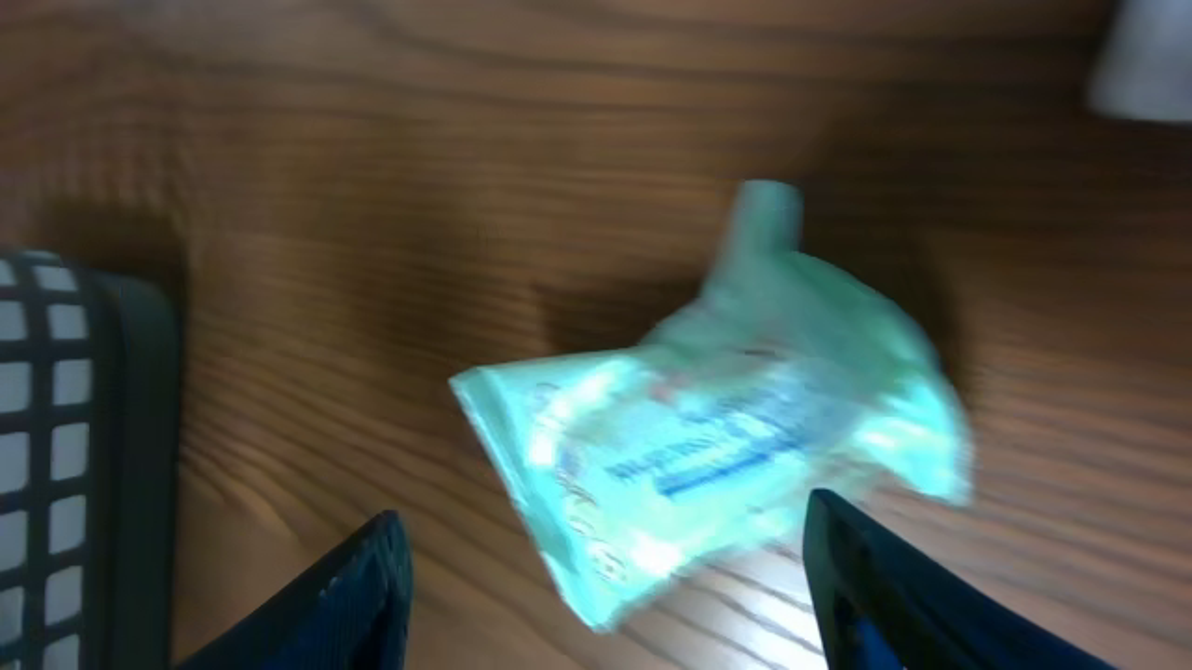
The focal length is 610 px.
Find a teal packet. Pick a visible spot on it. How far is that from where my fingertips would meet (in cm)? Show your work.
Where the fingertips would meet: pixel (589, 554), depth ≈ 9.5 cm
Teal packet: pixel (663, 443), depth ≈ 14.1 cm
Ahead = object depth − fingertip depth = 14.1 − 9.5 = 4.6 cm
Right of the fingertips ≈ 1.7 cm
Down from the fingertips ≈ -0.9 cm
Straight-line distance = √(ahead² + right² + down²) = √(4.6² + 1.7² + (-0.9)²) = 5.0 cm
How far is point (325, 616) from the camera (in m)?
0.07
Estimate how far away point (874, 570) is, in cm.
7.1
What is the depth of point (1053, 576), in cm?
13.9
